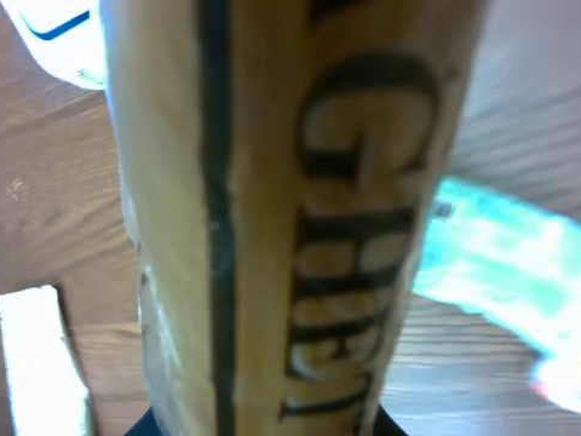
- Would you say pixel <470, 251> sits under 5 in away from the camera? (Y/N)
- N
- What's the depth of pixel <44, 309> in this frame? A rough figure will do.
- 15 in
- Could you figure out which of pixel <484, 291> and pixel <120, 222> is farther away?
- pixel <120, 222>
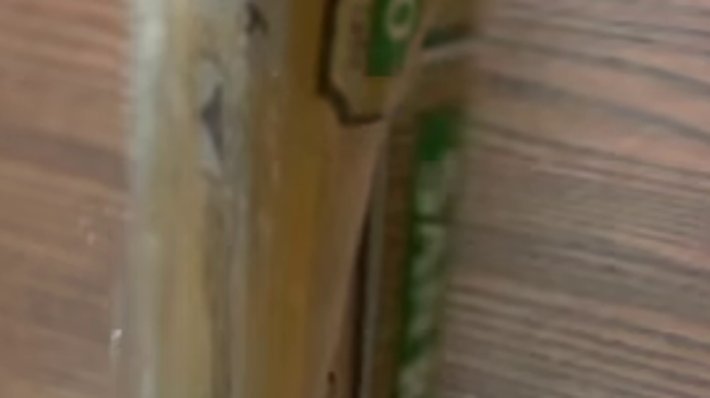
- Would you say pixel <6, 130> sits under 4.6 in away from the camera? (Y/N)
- N
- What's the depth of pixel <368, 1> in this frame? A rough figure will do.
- 8 in
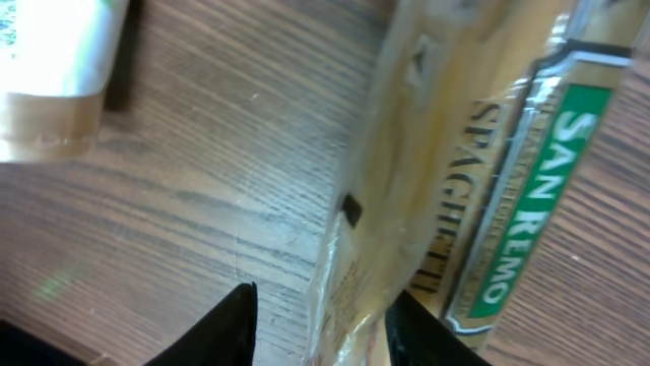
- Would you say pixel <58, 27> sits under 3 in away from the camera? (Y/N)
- N
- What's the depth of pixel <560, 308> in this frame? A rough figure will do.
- 5 in
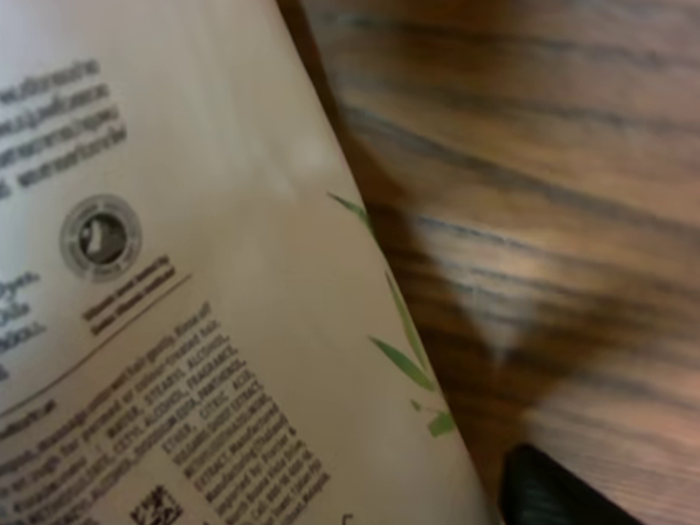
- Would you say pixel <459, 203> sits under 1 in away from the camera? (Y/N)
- N
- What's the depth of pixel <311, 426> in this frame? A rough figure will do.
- 3 in
